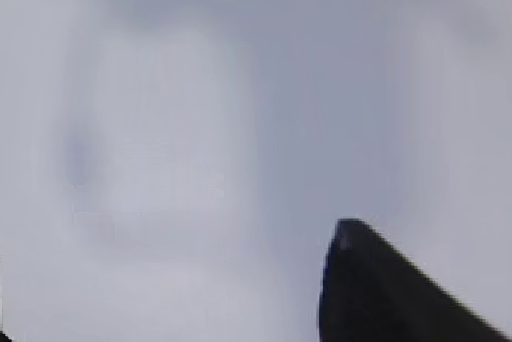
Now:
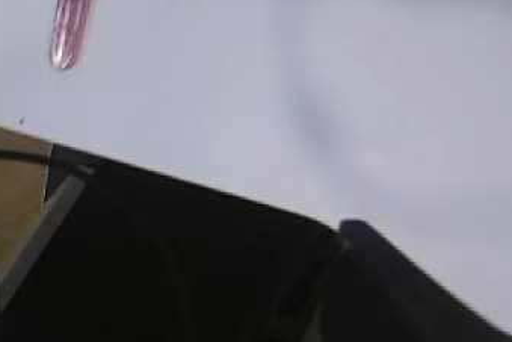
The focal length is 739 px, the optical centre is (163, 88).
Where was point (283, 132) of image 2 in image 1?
out of view
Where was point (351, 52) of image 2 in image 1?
out of view
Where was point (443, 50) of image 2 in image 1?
[73, 136]
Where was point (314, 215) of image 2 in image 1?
out of view
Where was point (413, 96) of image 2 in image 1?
[50, 181]
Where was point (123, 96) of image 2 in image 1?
out of view
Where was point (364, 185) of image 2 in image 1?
[14, 273]
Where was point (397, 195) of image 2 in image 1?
[45, 280]
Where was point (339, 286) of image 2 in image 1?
on the gripper
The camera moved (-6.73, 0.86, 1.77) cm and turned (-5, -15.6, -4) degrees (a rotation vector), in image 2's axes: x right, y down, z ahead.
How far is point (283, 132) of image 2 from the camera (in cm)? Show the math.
Match in image 1: out of view, so can't triangulate
Depth by eye ≈ 33.8 cm
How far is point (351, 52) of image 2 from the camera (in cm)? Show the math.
Match in image 1: out of view, so can't triangulate
Depth by eye ≈ 32.4 cm
